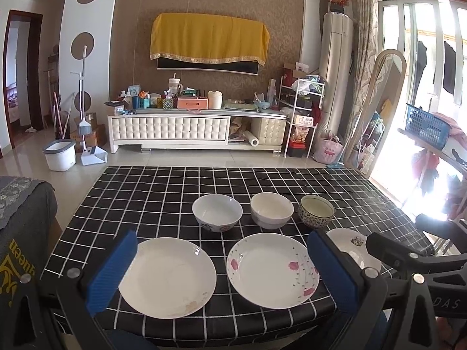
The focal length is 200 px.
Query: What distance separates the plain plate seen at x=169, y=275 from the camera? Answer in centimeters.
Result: 33.6 cm
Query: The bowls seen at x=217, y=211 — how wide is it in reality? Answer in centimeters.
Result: 11.6 cm
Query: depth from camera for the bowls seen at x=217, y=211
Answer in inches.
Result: 19.6 in
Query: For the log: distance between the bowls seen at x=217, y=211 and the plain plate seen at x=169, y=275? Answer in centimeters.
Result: 20.8 cm
